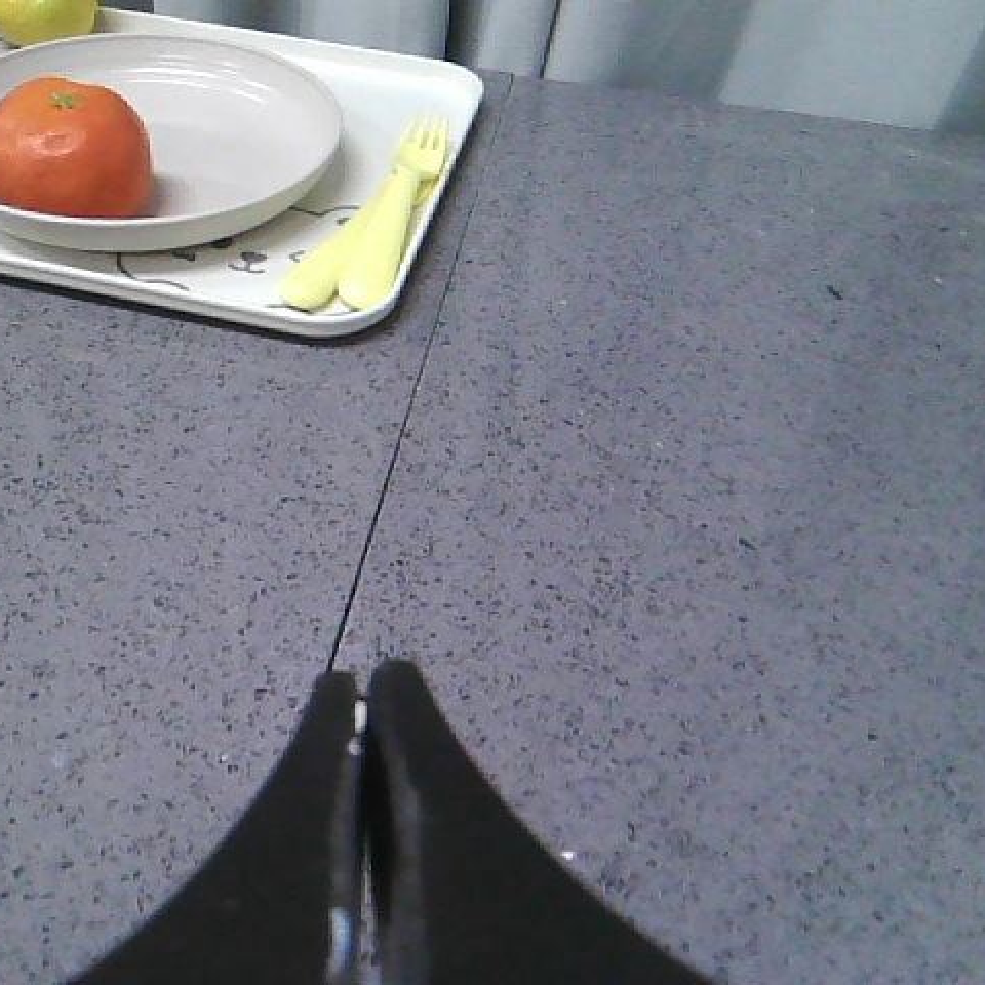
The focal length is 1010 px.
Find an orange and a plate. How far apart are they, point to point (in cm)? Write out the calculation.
Orange: at (64, 144), depth: about 41.2 cm
Plate: at (241, 124), depth: about 54.3 cm
Gap in the image plane: about 7.7 cm
Depth gap = 54.3 - 41.2 = 13.1 cm
Distance = sqrt(gap in the image plane^2 + depth gap^2) = sqrt(7.7^2 + 13.1^2) = 15.2 cm
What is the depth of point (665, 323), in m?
0.437
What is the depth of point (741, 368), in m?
0.417
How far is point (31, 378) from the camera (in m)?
0.389
